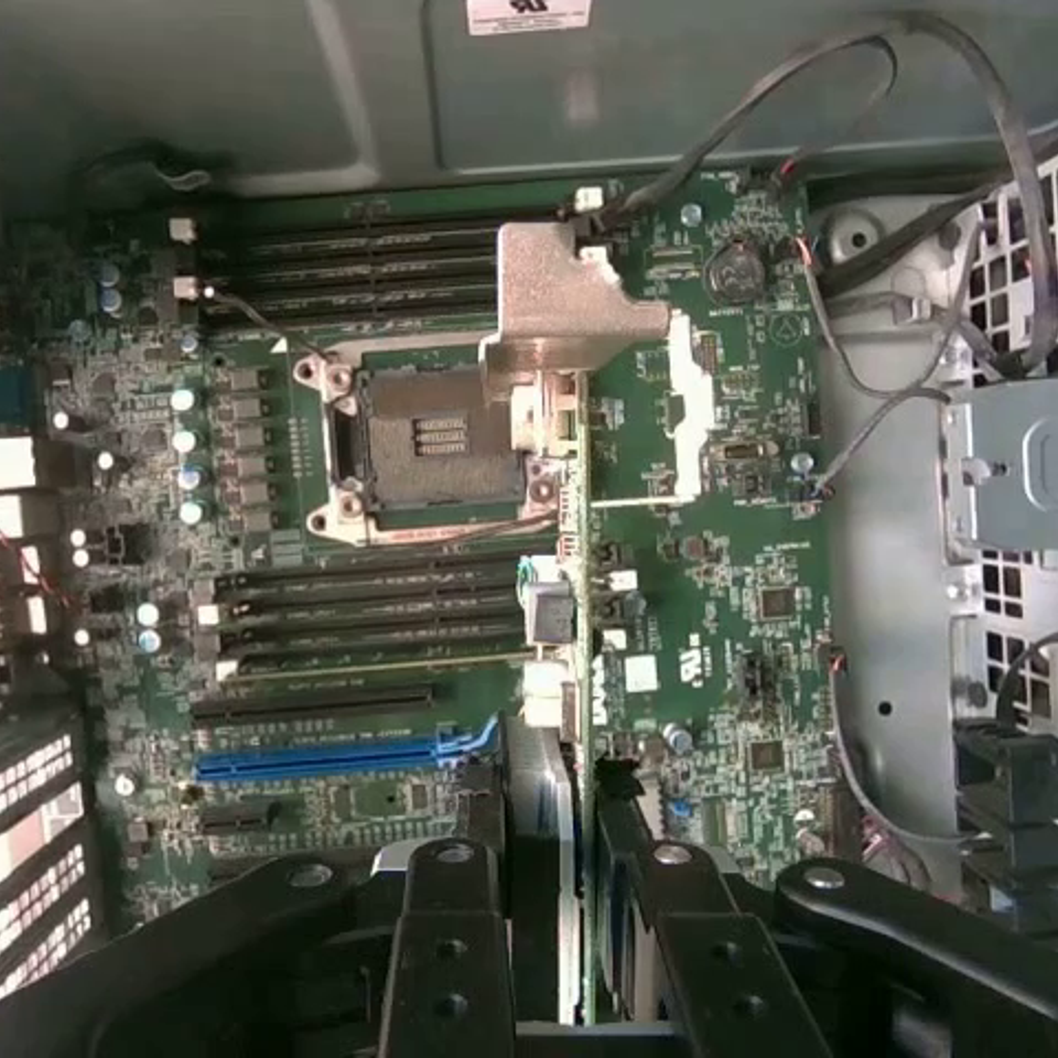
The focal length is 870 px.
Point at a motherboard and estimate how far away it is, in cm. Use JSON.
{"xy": [344, 552], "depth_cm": 32.3}
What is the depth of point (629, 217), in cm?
31.2
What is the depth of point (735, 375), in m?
0.32
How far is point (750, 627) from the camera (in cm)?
32.9
